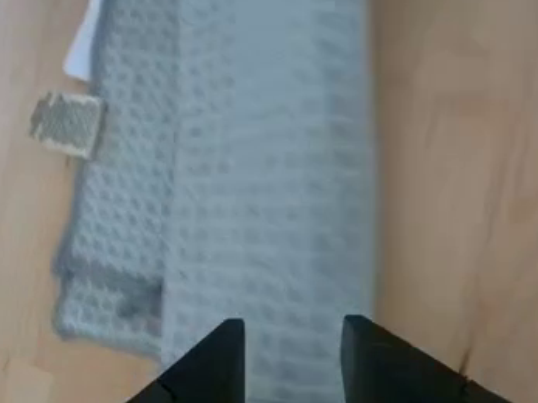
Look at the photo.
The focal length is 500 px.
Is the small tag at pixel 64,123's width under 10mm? No.
